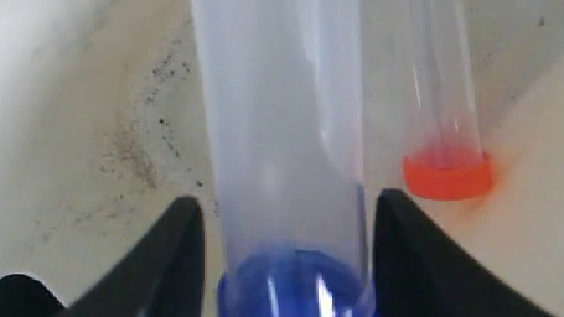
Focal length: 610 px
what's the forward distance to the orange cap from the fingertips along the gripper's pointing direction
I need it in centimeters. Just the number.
12.6
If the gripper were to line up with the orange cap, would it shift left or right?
right
